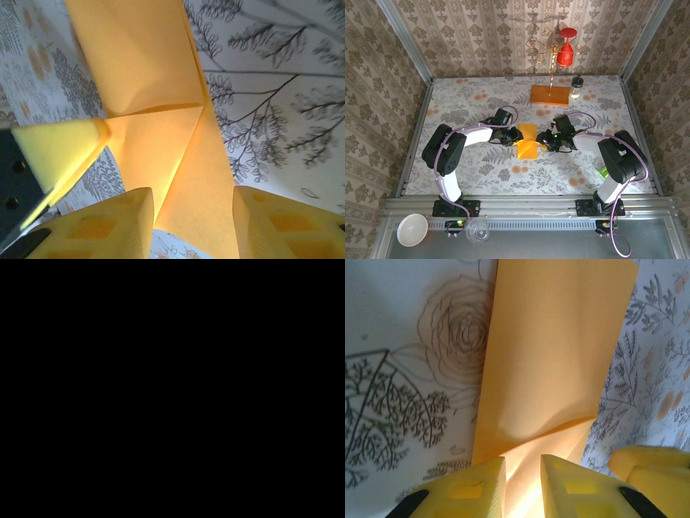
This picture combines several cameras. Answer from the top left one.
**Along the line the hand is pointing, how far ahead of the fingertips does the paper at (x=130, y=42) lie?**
about 2.4 in

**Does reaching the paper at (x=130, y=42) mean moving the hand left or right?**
left

